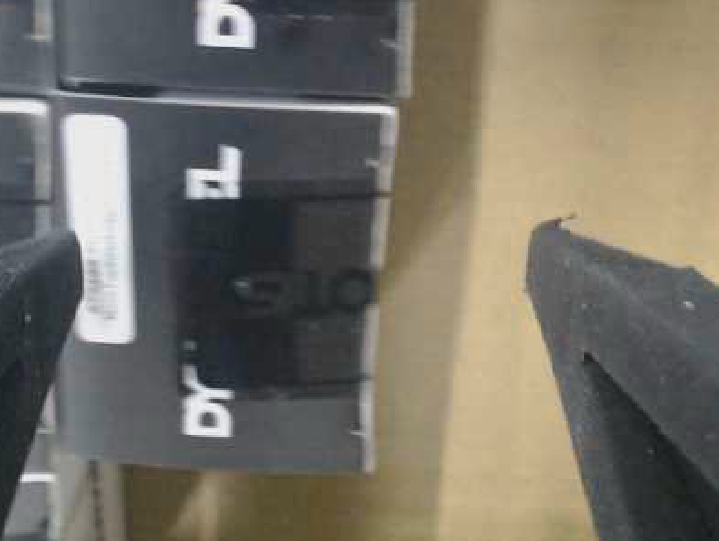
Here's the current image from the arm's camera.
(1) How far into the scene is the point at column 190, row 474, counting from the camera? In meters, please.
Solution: 0.248 meters
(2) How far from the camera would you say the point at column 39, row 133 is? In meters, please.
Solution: 0.164 meters
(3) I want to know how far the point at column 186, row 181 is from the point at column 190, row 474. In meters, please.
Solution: 0.098 meters
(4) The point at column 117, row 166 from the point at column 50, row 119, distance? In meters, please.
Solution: 0.012 meters
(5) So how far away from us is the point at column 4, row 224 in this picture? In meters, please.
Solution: 0.168 meters
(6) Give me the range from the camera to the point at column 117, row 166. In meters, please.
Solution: 0.166 meters
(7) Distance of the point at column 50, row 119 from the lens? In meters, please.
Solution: 0.163 meters
